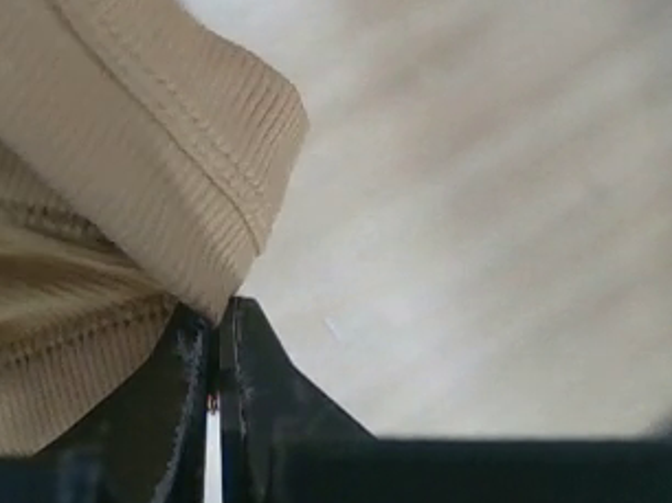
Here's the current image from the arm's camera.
Question: From the camera, how far is the spot at <286, 60> in centimeters? Just the number.
Answer: 20.4

Question: Give me the range from the camera to the spot at <668, 38>. (Unit: centimeters) Just the number.
Answer: 26.8

Question: i need the depth for the spot at <402, 323>
(Unit: centimeters) Just the number.
Answer: 26.8

Question: i need the depth for the spot at <110, 266>
(Unit: centimeters) Just the number.
Answer: 15.6

